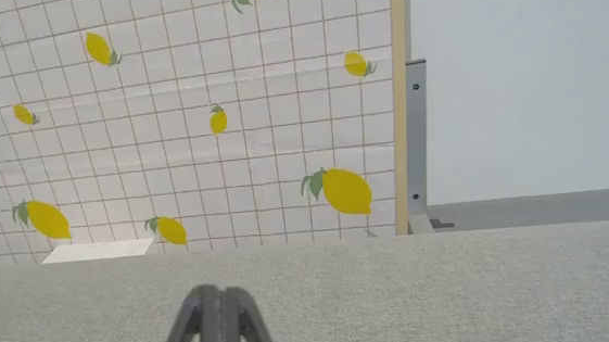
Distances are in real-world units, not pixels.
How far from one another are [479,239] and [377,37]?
1.653 ft

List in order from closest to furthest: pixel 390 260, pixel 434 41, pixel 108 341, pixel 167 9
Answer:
pixel 108 341, pixel 390 260, pixel 167 9, pixel 434 41

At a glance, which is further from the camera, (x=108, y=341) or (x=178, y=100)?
(x=178, y=100)

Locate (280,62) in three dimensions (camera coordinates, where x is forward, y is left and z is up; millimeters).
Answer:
(890, 39, 168)

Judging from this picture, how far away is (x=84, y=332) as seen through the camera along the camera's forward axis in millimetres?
348

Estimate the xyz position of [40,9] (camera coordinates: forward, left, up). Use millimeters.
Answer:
(866, 429, 268)

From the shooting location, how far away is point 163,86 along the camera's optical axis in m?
0.907

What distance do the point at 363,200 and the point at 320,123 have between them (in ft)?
0.504

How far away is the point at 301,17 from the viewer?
86.8 centimetres

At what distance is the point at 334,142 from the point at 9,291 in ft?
1.988

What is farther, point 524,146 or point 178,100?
point 524,146

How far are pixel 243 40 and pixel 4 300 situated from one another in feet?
1.914

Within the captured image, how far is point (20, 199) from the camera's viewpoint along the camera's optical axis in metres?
0.989

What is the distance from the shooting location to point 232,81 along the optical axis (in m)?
0.902

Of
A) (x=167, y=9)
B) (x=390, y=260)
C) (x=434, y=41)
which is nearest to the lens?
(x=390, y=260)

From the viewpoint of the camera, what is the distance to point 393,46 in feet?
2.884

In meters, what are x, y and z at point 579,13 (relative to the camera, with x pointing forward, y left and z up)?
(0.955, -0.414, 0.236)

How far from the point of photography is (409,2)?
890mm

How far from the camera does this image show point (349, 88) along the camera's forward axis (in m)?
0.900

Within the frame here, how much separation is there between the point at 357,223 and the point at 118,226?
1.470ft

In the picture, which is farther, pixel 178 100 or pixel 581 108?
pixel 581 108

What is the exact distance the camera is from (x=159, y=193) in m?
0.973

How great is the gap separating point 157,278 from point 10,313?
0.122 meters
